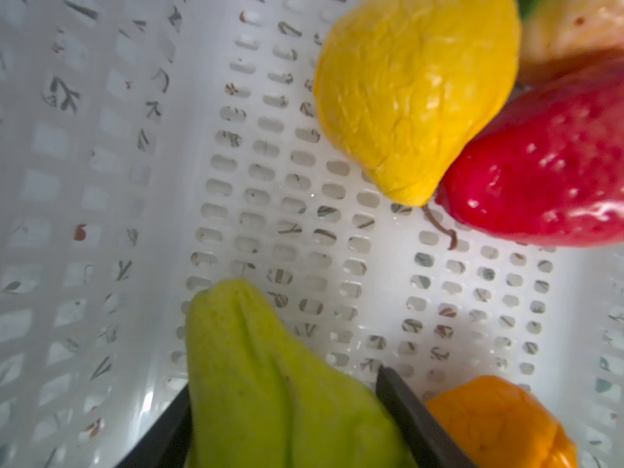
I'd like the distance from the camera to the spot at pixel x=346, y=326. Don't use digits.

One hundred eighteen millimetres.

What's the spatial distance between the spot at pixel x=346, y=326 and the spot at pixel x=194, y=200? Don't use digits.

Eighty-three millimetres.

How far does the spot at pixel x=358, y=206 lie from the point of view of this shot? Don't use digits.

One hundred eighteen millimetres.

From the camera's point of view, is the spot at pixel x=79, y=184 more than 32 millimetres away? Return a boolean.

True

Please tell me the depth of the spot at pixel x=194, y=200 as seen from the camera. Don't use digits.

One hundred five millimetres.

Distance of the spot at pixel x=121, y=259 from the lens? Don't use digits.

Eighty-six millimetres.

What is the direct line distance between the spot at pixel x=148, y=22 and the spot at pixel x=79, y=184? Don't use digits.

Fifty-two millimetres.

